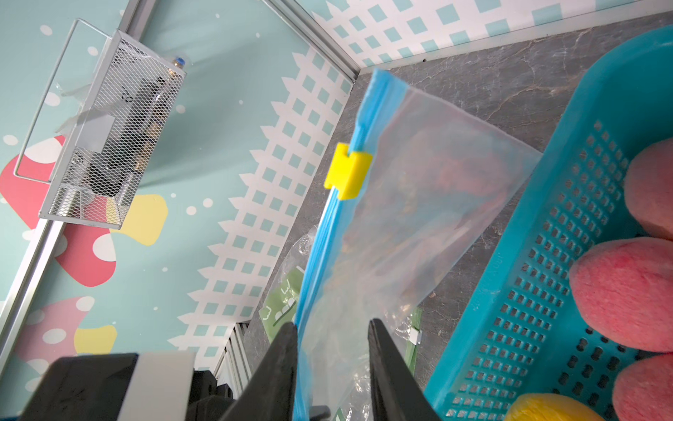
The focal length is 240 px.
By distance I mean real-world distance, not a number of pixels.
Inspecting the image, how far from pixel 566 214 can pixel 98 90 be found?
1.676ft

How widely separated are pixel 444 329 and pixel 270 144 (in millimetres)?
516

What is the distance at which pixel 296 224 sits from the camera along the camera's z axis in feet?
2.00

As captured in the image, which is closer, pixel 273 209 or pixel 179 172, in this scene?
pixel 179 172

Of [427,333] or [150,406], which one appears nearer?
[150,406]

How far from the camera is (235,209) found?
59.6cm

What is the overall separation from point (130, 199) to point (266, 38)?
1.364 feet

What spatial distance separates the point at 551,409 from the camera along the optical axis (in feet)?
0.56

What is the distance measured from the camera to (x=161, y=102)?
0.35m

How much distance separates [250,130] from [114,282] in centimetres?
41.8

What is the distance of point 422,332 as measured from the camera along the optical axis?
0.31 meters

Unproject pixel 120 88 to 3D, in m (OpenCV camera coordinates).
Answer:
(-0.292, -0.154, 0.314)

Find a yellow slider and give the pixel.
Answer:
(348, 171)

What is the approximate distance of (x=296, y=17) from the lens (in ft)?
1.75

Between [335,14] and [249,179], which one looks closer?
[335,14]

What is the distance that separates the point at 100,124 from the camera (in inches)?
12.17

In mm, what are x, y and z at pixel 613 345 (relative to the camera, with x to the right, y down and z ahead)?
(215, 97, 194)

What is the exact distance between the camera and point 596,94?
0.17 m
